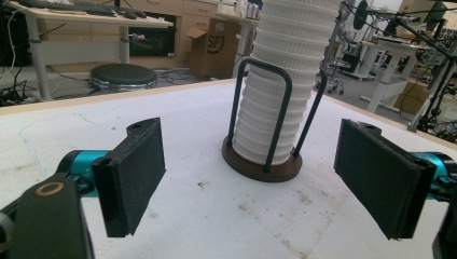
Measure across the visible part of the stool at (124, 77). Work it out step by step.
Actual span ≈ 29.9 cm
Endpoints: (91, 77), (156, 77)
Span in pixels = 156 - 91 = 65 px
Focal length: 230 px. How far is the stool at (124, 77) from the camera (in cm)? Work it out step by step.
Distance from the camera = focal length × actual span / span in pixels = 230 × 29.9 / 65 = 105.8 cm
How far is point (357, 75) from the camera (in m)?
4.322
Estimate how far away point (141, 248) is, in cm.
17.8
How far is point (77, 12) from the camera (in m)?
1.187
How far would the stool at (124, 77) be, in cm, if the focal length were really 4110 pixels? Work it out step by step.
Distance from the camera = focal length × actual span / span in pixels = 4110 × 29.9 / 65 = 1890.6 cm
